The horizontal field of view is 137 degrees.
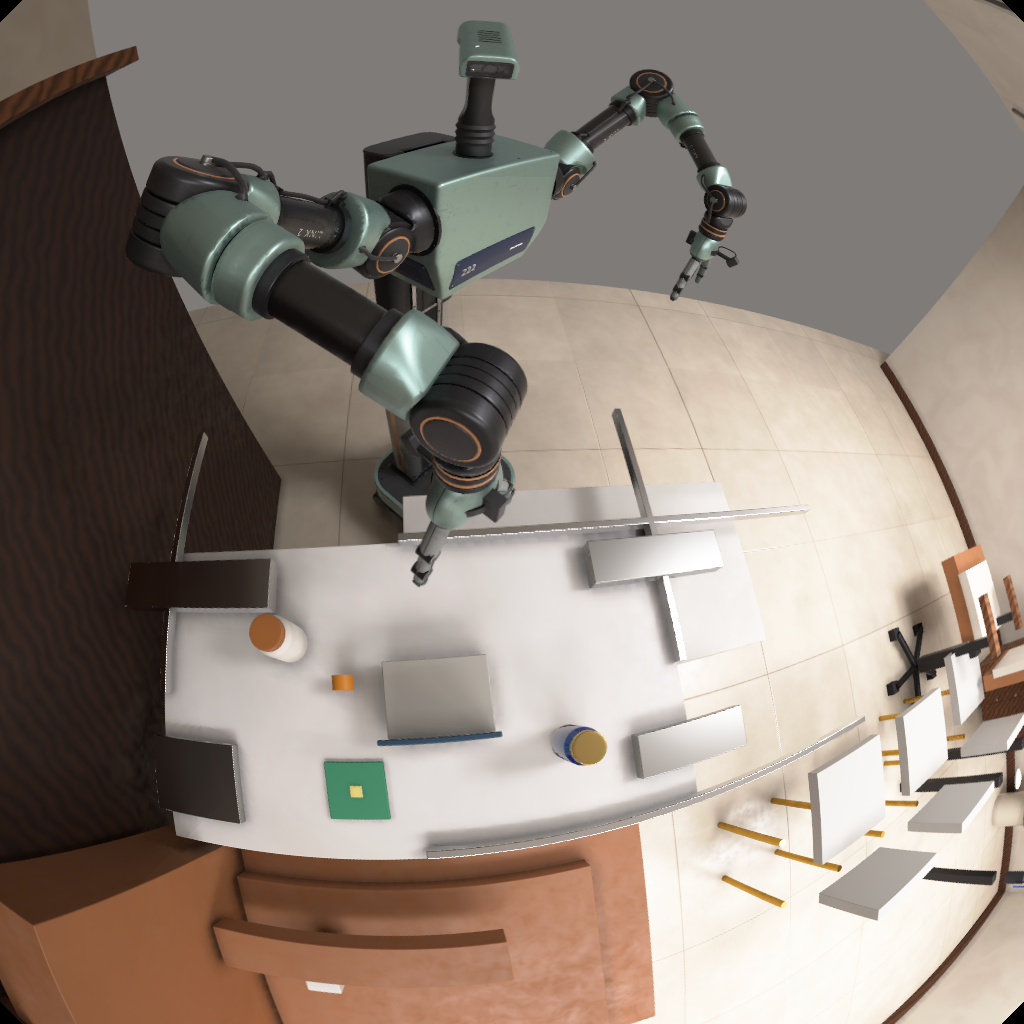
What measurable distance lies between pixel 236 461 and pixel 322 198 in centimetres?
114.2

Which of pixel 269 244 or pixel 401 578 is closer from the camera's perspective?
pixel 269 244

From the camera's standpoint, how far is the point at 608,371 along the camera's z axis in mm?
2264

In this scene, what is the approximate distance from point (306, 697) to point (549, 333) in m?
2.272

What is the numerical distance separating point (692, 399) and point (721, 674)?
151.8 cm

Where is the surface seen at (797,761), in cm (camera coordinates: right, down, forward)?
(132.4, 115.7, 143.1)

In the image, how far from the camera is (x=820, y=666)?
164.9 centimetres

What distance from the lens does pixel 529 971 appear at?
18.47 inches

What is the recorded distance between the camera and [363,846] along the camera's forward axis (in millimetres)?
505

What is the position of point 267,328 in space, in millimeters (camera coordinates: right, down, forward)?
(-1485, -1114, 2136)

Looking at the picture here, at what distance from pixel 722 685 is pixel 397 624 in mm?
1516

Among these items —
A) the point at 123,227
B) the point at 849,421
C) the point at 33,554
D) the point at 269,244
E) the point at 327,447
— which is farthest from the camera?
the point at 849,421

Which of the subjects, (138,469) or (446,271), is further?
(138,469)

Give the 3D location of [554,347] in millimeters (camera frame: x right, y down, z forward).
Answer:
(241, -932, 2292)

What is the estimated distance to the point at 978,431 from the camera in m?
2.052

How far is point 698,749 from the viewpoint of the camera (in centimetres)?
61.2

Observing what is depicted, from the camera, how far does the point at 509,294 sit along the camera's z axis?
2.473m

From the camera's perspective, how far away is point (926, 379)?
8.351 ft

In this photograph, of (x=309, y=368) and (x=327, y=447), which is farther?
(x=309, y=368)

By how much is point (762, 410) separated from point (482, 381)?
268.5cm

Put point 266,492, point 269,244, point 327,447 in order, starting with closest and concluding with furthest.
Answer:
1. point 269,244
2. point 266,492
3. point 327,447

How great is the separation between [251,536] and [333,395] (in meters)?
0.897

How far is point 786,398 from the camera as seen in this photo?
96.59 inches
